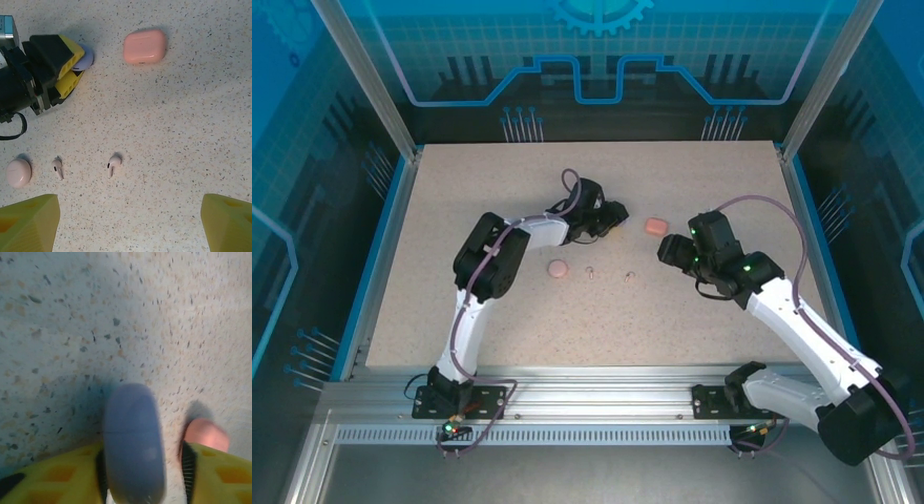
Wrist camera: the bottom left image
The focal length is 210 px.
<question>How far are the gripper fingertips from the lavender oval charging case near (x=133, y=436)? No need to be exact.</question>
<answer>2 centimetres</answer>
